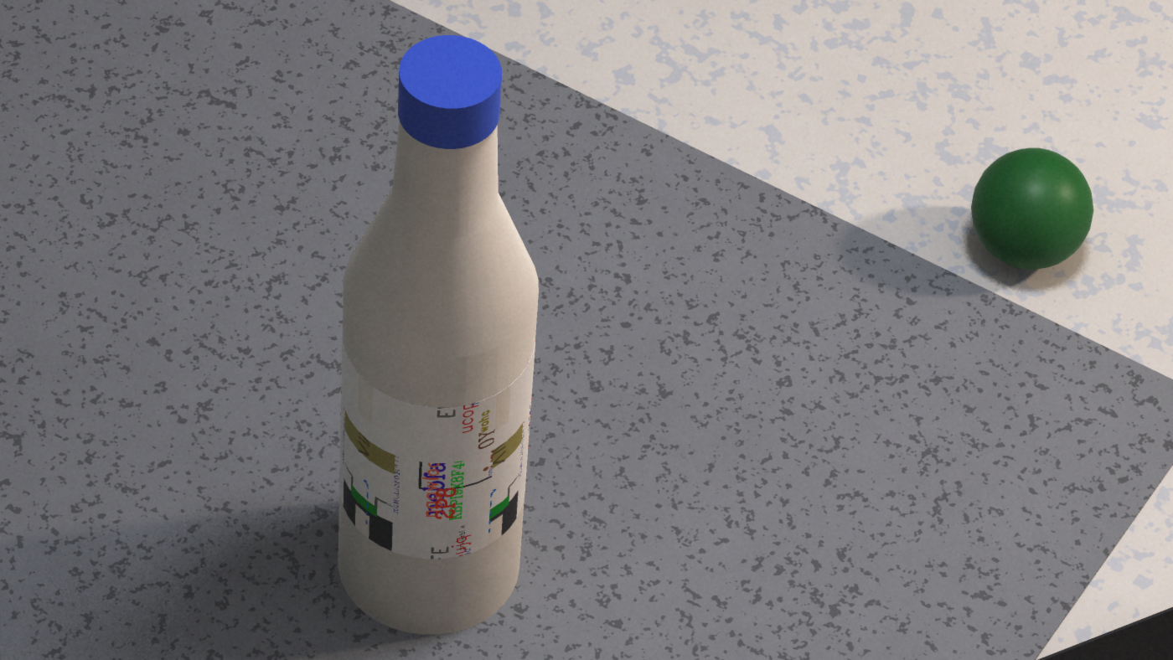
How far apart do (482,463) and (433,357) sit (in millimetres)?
57

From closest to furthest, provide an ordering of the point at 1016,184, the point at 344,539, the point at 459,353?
the point at 459,353
the point at 344,539
the point at 1016,184

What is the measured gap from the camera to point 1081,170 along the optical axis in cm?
158.0

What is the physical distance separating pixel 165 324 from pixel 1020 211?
0.979ft

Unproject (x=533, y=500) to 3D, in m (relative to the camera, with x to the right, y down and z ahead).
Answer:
(-0.018, 0.057, 1.464)

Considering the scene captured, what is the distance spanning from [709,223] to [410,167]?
0.926ft

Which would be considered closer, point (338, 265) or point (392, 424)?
point (392, 424)

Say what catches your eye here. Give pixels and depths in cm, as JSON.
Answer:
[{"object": "ball", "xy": [1032, 208], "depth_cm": 151.6}]

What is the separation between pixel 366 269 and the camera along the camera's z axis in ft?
4.339

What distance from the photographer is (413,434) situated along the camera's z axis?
4.425 ft

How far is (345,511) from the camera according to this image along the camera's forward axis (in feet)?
4.610

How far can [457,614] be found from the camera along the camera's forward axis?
1419 millimetres

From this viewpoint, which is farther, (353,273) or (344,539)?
(344,539)

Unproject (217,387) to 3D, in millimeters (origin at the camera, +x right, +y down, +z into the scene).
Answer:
(-126, 20, 1489)

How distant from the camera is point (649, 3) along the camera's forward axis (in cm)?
162.5

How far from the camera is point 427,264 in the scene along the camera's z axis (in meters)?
1.306

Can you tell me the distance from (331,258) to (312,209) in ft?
0.079

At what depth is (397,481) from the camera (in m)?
1.368
